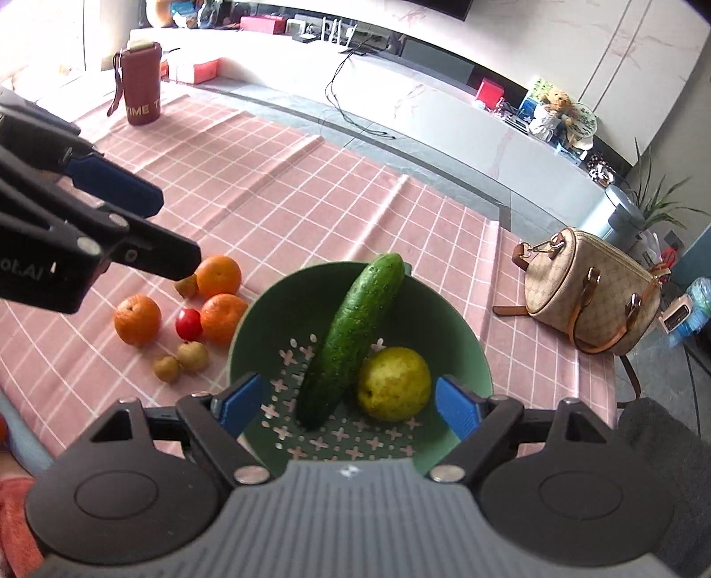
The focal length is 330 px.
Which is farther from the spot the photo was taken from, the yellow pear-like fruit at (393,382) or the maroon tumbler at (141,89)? the maroon tumbler
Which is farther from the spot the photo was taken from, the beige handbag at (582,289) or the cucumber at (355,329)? the beige handbag
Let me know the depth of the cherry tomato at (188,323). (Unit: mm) ~267 millimeters
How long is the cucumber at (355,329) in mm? ~155 millimeters
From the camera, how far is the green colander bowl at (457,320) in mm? ~265 millimeters
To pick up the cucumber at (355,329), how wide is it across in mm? ~34 millimeters
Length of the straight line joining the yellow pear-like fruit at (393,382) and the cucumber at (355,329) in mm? ~49 millimeters
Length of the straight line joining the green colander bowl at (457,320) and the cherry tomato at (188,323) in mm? ~231 millimeters
